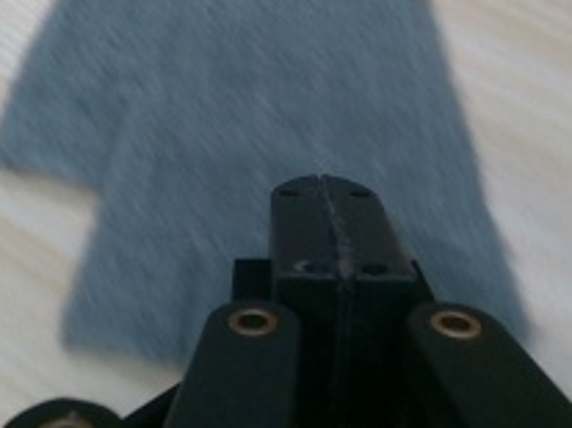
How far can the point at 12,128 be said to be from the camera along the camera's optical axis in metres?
0.138

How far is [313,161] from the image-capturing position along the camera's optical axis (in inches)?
5.16

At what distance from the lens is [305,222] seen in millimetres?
92

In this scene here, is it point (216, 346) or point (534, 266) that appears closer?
point (216, 346)

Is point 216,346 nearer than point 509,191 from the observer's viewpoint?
Yes

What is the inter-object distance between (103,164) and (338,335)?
0.082m

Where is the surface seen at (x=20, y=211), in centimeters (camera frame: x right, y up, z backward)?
(-6.0, 0.1, -13.3)

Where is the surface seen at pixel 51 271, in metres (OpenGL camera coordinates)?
(-0.051, -0.013, -0.129)

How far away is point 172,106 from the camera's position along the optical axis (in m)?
0.143

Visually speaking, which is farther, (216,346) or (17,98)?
(17,98)

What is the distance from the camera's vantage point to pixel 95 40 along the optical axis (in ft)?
0.483

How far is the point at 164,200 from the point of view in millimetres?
136

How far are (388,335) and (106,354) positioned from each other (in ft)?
0.231

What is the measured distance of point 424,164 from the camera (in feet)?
0.472

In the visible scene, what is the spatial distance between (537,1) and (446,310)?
122 millimetres

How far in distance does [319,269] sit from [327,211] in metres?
0.017

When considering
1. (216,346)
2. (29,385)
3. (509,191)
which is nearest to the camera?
(216,346)

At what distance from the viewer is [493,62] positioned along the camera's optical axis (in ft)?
0.510

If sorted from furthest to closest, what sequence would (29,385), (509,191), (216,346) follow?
(509,191) → (29,385) → (216,346)

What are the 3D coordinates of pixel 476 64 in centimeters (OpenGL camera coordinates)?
(4.9, 3.9, -15.5)

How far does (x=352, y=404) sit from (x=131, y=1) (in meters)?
0.118

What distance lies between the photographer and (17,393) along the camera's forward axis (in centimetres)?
12.1

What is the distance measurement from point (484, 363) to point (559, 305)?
0.083m
